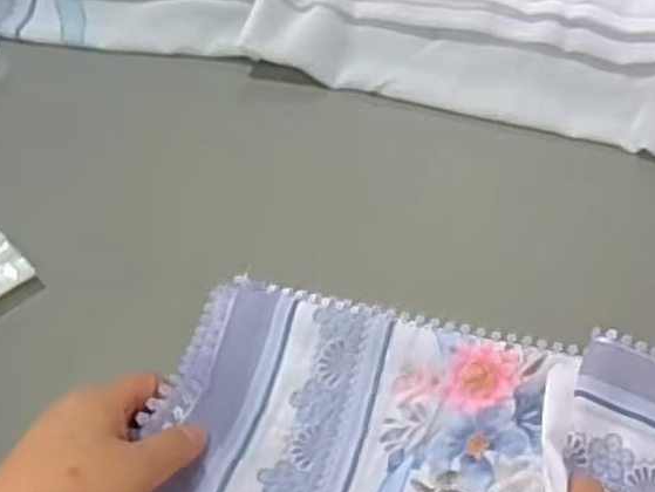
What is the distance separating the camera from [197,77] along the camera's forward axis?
61.0 centimetres

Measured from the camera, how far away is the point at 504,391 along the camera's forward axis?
1.439ft

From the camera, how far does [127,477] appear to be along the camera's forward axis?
0.365 m

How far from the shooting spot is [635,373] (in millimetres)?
427

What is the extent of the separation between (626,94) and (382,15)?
17.2cm

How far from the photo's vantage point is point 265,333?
1.557 feet

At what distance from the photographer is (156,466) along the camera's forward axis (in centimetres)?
38.0

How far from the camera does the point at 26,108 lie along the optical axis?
1.976ft

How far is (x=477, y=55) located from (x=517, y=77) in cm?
3.1

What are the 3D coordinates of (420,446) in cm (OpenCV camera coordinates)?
(4.8, 10.4, 43.3)

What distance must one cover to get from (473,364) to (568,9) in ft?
0.842

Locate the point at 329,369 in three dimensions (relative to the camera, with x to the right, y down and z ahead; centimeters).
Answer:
(0.2, 6.7, 46.0)

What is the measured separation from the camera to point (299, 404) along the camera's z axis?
45.2cm

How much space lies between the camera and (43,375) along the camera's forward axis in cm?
51.5

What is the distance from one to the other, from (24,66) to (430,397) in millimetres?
376

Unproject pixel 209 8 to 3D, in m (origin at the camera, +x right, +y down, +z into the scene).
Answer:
(-0.080, -0.164, 0.627)
